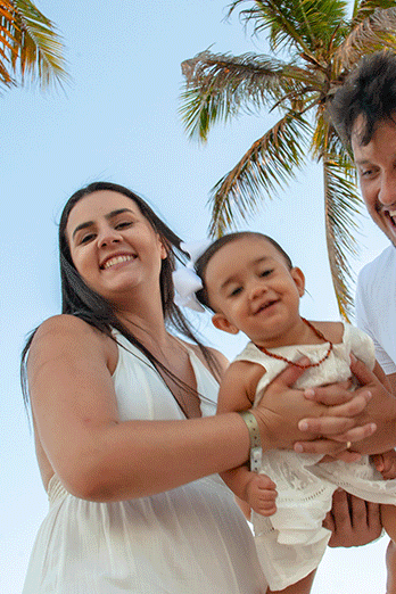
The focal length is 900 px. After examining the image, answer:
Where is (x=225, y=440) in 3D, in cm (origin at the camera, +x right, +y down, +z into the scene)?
(8, 43, 268)

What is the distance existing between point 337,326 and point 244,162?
1181 cm

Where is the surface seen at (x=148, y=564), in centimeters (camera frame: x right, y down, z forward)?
(-14, 78, 265)

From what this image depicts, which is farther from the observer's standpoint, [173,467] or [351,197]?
[351,197]

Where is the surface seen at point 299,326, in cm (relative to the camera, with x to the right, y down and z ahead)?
(38, 11, 332)

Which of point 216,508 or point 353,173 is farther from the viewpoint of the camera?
point 353,173

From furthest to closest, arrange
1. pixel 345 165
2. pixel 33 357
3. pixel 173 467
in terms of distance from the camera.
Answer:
pixel 345 165 > pixel 33 357 > pixel 173 467

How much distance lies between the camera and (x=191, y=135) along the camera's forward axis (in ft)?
49.5

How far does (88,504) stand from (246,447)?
1.71ft

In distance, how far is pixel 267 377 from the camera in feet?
9.97

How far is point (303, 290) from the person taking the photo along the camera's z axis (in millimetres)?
3470

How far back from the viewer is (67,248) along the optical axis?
364cm

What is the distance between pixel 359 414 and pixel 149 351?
84cm

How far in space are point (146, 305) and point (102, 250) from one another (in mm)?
280

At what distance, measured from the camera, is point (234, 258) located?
3.38 metres

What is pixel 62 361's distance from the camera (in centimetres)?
284

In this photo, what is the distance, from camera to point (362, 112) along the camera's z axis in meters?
3.70

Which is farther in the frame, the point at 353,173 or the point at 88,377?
the point at 353,173

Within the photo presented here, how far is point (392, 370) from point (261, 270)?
86cm

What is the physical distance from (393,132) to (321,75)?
11.3 meters

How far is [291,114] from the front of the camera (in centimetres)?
1487

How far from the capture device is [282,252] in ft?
11.5

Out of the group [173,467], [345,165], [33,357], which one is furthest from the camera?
[345,165]
